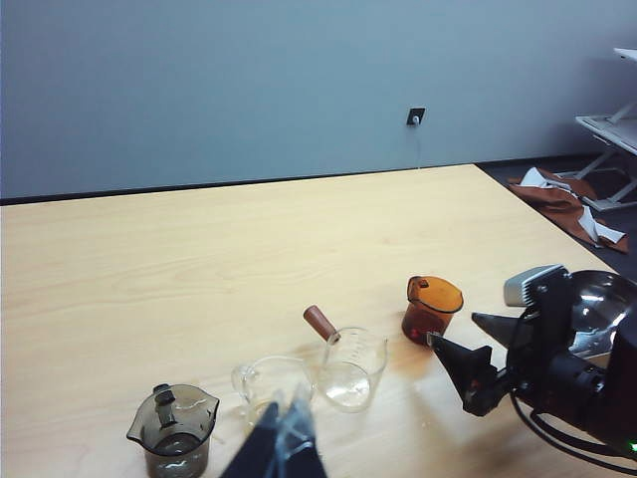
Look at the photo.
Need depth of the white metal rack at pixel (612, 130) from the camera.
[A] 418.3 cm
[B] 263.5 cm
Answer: [B] 263.5 cm
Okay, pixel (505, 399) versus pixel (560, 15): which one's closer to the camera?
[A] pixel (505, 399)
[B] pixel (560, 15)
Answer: [A] pixel (505, 399)
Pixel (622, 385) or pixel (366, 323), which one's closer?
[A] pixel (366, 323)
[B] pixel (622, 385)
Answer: [B] pixel (622, 385)
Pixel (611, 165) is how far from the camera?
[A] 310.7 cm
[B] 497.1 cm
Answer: [A] 310.7 cm
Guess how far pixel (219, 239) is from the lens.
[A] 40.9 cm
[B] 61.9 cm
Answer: [B] 61.9 cm
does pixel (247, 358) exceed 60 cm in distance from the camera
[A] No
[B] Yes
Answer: [A] No
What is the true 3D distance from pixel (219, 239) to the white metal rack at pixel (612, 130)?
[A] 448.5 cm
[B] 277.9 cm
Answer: [B] 277.9 cm
